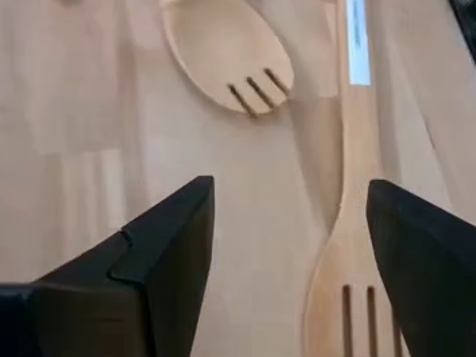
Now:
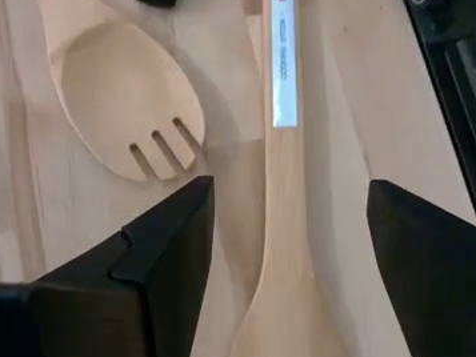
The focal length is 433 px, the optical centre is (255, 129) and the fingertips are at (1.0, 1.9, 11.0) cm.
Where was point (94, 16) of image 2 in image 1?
out of view
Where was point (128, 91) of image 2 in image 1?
[228, 42]
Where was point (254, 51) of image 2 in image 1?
[329, 26]
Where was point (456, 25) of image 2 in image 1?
out of view
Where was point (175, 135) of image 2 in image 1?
[267, 80]
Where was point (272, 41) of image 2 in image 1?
[347, 19]
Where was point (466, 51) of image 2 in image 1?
out of view
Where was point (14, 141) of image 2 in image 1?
[122, 73]
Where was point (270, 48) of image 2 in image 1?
[345, 24]
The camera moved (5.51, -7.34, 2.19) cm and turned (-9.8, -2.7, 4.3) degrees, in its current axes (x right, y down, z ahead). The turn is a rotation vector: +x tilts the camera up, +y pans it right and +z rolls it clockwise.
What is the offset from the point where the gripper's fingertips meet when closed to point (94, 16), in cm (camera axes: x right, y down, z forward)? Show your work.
Match in image 1: out of view, so can't triangulate
Depth ≈ 22.9 cm
Right of the camera = (x - centre x) × depth / focal length = (94 - 255) × 22.9 / 433 = -8.5 cm
Down from the camera = (y - centre y) × depth / focal length = (16 - 129) × 22.9 / 433 = -6.0 cm
Offset = (right, down, depth) - fingertips = (-8.5, -6.0, 22.9) - (1.0, 1.9, 11.0) = (-9.5, -7.9, 11.9) cm
Between the fingers? no
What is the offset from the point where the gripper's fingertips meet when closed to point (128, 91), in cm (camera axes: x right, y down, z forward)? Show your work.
Match in image 1: (228, 42)
Lens distortion: small
With the camera's turn undone = (228, 42) rotated by (9.8, 2.7, -4.3) degrees = (238, -37)
Shift in y = -37 - 91 = -128 px
Pixels from centre = -37 - 129 = -166 px
Depth = (focal length × move down - pixels from centre × move ahead) / shift = (433 × (-7.34) - (-166) × 2.19) / (-128) = (-3178.22 - (-363.54)) / (-128) = -2814.68 / (-128) = 22.0 cm
Right of the camera = (x - centre x) × depth / focal length = (128 - 255) × 22.0 / 433 = -6.5 cm
Down from the camera = (y - centre y) × depth / focal length = (91 - 129) × 22.0 / 433 = -1.9 cm
Offset = (right, down, depth) - fingertips = (-6.5, -1.9, 22.0) - (1.0, 1.9, 11.0) = (-7.5, -3.8, 11.0) cm
Between the fingers? no
